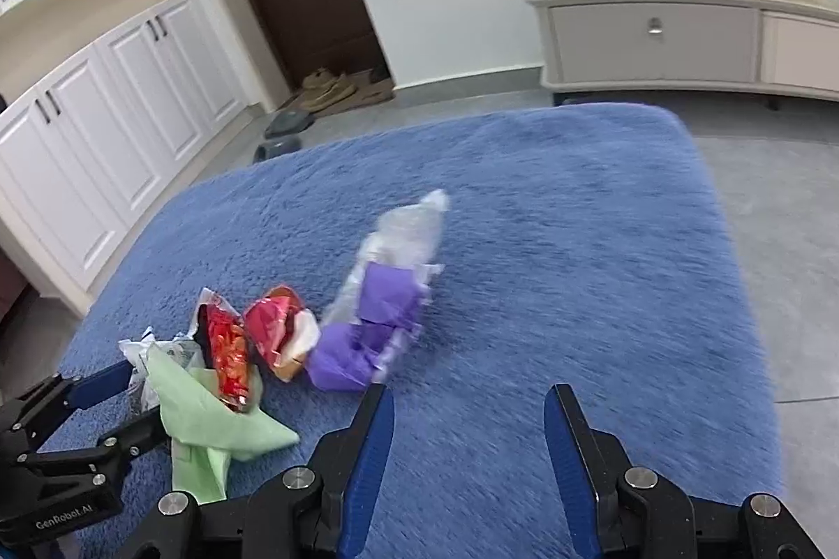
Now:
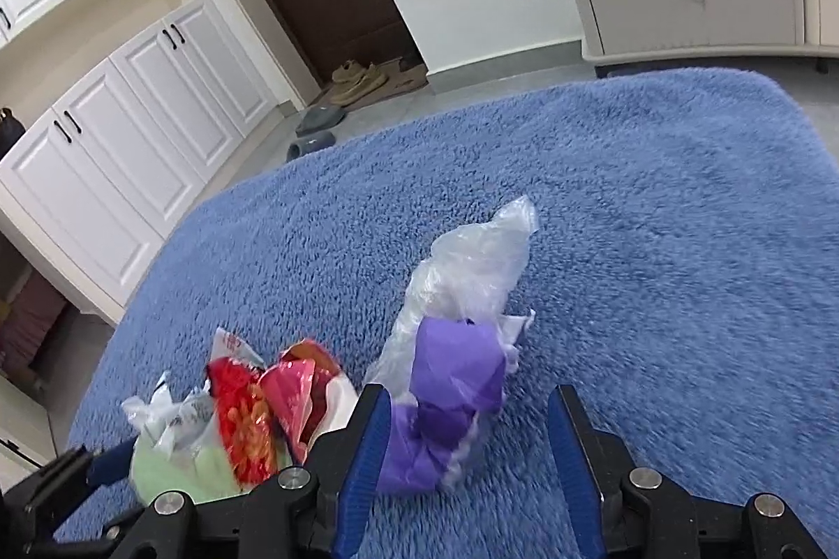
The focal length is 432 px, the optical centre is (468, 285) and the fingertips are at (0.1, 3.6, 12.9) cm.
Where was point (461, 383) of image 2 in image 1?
[389, 304]
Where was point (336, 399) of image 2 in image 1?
[302, 326]
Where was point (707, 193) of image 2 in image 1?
[589, 198]
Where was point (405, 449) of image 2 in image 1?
[348, 353]
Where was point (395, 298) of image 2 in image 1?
[349, 264]
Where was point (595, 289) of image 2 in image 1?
[493, 261]
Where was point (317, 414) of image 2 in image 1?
[286, 337]
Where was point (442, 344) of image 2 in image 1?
[378, 279]
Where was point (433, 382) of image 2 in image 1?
[370, 305]
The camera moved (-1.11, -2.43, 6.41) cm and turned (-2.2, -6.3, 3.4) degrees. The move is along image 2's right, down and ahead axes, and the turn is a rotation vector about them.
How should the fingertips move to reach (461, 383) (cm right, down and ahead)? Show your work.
Same point in image 1: (389, 304)
Lens distortion: small
With the camera's turn undone = (389, 304) rotated by (2.2, 6.3, -3.4) degrees = (438, 290)
Disparity in y = 290 − 383 = -93 px
Pixels from centre = 290 − 285 = 5 px
Depth = (focal length × move down − pixels from centre × move ahead) / disparity = (432 × (-2.43) − 5 × 6.41) / (-93) = (-1049.76 − 32.05) / (-93) = -1081.81 / (-93) = 11.6 cm
Right of the camera = (x − centre x) × depth / focal length = (461 − 468) × 11.6 / 432 = -0.2 cm
Down from the camera = (y − centre y) × depth / focal length = (383 − 285) × 11.6 / 432 = 2.6 cm
From the fingertips = (right, down, depth) − fingertips = (-0.2, 2.6, 11.6) − (0.1, 3.6, 12.9) = (-0.3, -1.0, -1.3) cm
Would closing now pinch that exact spot? maybe
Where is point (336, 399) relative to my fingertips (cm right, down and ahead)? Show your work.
Same point in image 1: (302, 326)
Lens distortion: small
With the camera's turn undone = (302, 326) rotated by (2.2, 6.3, -3.4) degrees = (357, 316)
Disparity in y = 316 − 399 = -83 px
Pixels from centre = 316 − 285 = 31 px
Depth = (focal length × move down − pixels from centre × move ahead) / disparity = (432 × (-2.43) − 31 × 6.41) / (-83) = (-1049.76 − 198.71) / (-83) = -1248.47 / (-83) = 15.0 cm
Right of the camera ≈ -4.9 cm
Down from the camera ≈ 4.2 cm
From the fingertips = (right, down, depth) − fingertips = (-4.9, 4.2, 15.0) − (0.1, 3.6, 12.9) = (-5.0, 0.6, 2.1) cm
Would closing now pinch that exact spot? no
